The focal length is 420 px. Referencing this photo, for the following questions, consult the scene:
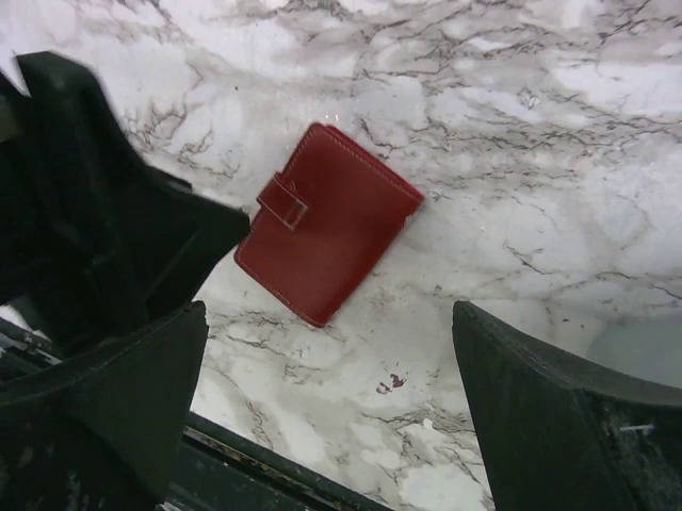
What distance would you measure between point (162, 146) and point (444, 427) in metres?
0.28

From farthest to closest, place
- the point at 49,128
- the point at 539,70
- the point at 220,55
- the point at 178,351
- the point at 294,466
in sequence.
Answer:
the point at 294,466, the point at 220,55, the point at 539,70, the point at 178,351, the point at 49,128

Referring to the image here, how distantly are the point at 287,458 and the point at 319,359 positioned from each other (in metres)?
0.09

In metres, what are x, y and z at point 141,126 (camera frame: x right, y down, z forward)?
(-0.149, -0.097, 0.305)

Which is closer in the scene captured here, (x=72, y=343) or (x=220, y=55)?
(x=72, y=343)

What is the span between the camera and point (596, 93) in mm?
210

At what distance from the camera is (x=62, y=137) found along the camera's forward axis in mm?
102

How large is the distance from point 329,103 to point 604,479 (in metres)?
0.24

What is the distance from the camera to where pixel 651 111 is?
20.4 cm

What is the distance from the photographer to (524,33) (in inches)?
8.51

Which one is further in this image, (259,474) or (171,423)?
(259,474)

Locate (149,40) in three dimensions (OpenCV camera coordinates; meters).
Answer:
(-0.137, -0.153, 0.291)

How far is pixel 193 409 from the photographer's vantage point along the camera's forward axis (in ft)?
1.09

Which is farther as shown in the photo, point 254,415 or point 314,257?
point 254,415

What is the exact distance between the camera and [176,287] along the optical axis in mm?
172

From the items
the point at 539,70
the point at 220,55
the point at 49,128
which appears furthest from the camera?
the point at 220,55

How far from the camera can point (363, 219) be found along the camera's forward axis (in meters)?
0.24

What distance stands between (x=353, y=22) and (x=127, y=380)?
0.23 meters

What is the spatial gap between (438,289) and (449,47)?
137 mm

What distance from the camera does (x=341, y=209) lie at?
0.793 feet

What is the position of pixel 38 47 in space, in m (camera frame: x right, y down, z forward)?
(-0.241, -0.166, 0.325)

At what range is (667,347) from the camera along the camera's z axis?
218mm

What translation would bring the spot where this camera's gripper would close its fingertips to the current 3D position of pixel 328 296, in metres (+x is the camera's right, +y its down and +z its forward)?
(-0.004, 0.004, 0.107)

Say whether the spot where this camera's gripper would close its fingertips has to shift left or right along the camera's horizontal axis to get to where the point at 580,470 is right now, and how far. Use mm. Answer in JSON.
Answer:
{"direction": "right", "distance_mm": 45}

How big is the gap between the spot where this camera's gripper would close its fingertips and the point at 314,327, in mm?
139

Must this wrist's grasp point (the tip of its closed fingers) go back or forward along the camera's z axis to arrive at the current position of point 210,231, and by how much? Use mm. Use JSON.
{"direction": "forward", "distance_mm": 30}

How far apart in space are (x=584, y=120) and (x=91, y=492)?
249mm
